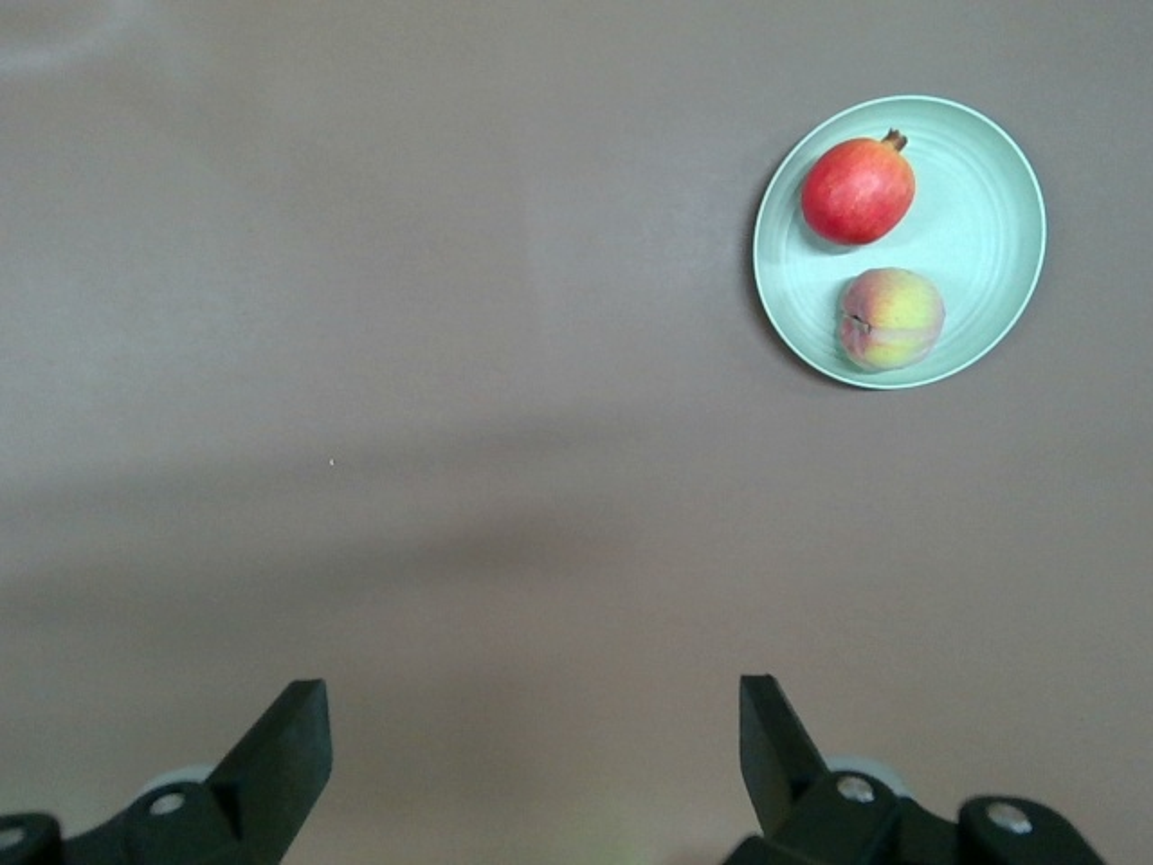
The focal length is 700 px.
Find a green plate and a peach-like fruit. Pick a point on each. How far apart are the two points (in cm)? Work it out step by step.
Green plate: pixel (970, 233), depth ≈ 56.1 cm
Peach-like fruit: pixel (890, 307), depth ≈ 51.6 cm
Difference across the image ≈ 11.0 cm
Depth difference = 56.1 - 51.6 = 4.5 cm
Total distance = √(difference across the image² + depth difference²) = √(11.0² + 4.5²) = 11.9 cm
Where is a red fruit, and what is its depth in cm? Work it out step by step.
Location: (858, 190)
Opposite edges: (847, 141), (868, 241)
Size in pixels = √((868 - 847)² + (241 - 141)²) = 102 px
True size ≈ 7.4 cm
Distance = focal length × true size / size in pixels = 700 × 7.4 / 102 = 50.8 cm
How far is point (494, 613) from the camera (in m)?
0.652
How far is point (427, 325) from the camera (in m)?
0.610
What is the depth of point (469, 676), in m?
0.666
